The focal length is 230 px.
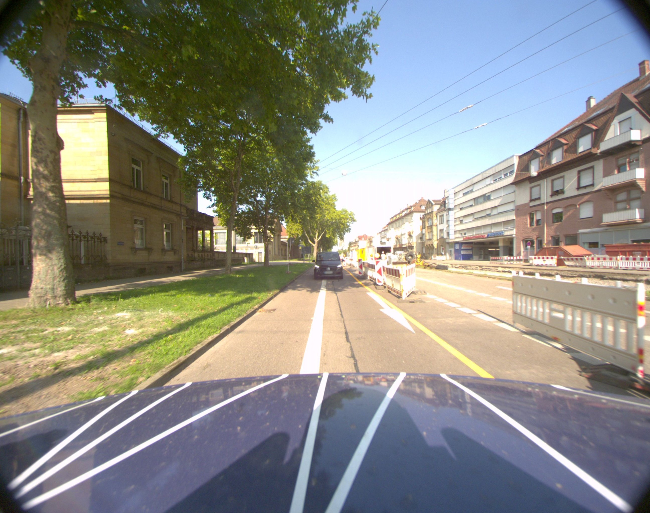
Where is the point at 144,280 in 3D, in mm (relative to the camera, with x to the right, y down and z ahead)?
(-10797, 1265, 13566)

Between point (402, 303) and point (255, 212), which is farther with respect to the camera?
point (255, 212)

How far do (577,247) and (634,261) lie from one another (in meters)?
6.15

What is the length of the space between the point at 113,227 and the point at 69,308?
9887 mm

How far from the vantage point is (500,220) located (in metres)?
37.0

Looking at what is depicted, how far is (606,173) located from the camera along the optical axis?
2295 cm

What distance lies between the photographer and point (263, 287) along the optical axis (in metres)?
11.1

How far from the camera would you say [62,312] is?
534 cm

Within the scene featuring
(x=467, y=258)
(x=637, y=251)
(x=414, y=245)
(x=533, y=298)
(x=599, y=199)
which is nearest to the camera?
(x=533, y=298)

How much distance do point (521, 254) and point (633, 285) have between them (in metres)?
24.2

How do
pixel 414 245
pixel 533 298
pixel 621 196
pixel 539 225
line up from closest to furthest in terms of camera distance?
1. pixel 533 298
2. pixel 621 196
3. pixel 539 225
4. pixel 414 245

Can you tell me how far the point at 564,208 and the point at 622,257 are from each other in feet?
40.8

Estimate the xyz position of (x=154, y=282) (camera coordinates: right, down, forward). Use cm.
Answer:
(-949, 129, 1259)

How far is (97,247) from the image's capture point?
12.6 metres

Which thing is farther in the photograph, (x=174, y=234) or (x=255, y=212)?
(x=255, y=212)

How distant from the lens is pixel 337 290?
10.9 metres

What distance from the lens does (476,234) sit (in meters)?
42.9

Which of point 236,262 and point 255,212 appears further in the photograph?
point 236,262

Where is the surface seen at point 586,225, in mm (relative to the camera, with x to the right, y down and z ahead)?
(28227, -3659, 24762)

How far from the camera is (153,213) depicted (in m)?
15.9

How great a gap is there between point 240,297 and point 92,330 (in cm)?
441

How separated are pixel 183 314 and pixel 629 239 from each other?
3570 centimetres

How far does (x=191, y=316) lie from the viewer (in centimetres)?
593
